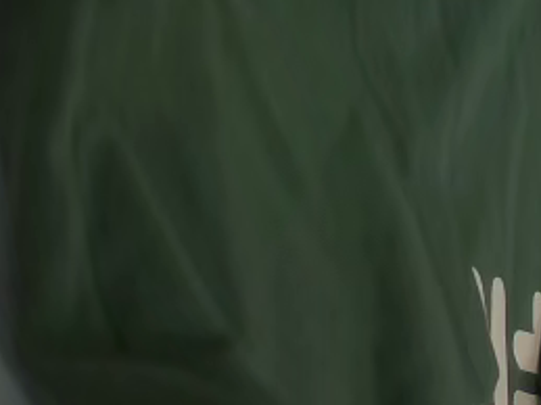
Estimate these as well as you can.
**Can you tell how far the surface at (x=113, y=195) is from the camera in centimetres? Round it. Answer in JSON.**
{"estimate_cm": 22}

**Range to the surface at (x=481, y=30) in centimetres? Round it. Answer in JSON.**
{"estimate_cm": 42}

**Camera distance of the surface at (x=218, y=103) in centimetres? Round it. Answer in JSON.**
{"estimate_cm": 27}

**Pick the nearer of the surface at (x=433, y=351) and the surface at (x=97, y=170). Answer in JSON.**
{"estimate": "surface at (x=97, y=170)"}

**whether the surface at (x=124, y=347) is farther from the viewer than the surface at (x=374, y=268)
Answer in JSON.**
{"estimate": false}

